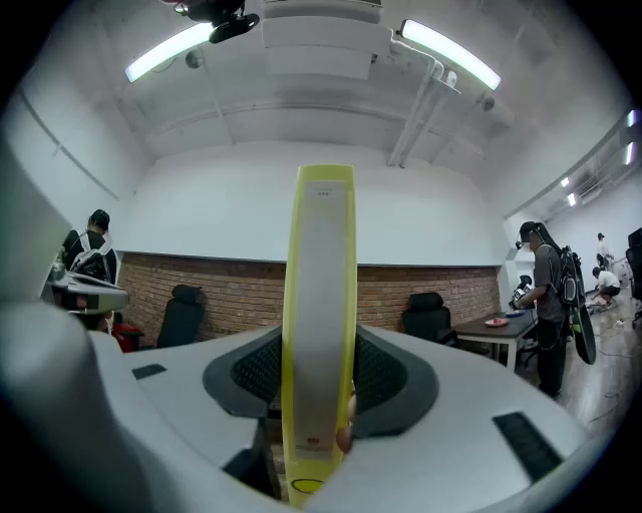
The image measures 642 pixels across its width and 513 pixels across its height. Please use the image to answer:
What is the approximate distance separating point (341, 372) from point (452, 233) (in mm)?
2152

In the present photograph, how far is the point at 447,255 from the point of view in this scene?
1393 millimetres

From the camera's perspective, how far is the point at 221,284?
126.3 cm

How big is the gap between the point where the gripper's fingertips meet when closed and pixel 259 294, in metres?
1.32

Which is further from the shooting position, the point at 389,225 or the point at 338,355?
the point at 389,225

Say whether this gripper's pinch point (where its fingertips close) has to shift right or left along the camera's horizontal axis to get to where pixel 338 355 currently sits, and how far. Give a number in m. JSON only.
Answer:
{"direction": "right", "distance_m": 0.018}

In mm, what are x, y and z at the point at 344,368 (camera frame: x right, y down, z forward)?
(15, 72, 81)

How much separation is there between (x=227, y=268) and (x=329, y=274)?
5.011ft

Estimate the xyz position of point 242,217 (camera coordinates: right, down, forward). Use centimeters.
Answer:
(-74.2, -33.6, 131.6)

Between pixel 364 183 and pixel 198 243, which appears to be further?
pixel 364 183

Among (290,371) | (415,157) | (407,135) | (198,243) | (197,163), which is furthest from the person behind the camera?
(415,157)

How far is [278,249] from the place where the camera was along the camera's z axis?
4.109ft

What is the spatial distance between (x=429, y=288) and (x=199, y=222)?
2.48 meters

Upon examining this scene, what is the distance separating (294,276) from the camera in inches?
3.67

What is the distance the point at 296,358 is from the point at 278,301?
4.209 feet

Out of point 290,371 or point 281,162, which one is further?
point 281,162

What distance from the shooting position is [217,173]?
4.853ft

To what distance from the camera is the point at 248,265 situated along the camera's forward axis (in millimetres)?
1344

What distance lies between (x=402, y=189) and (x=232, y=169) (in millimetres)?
2040

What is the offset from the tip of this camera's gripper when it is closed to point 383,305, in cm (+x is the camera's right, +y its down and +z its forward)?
(58.9, 42.8, 121.1)

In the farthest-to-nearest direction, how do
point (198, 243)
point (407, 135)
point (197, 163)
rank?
point (197, 163) > point (407, 135) > point (198, 243)

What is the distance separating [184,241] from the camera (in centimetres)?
119.4

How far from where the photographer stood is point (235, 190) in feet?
4.63

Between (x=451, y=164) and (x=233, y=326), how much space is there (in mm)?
3740

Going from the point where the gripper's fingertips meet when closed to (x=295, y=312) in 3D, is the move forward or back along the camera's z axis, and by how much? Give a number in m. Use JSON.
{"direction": "back", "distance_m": 0.018}

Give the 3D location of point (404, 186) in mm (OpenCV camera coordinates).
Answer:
(1025, -820, 1640)

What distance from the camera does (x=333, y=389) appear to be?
7.6 cm
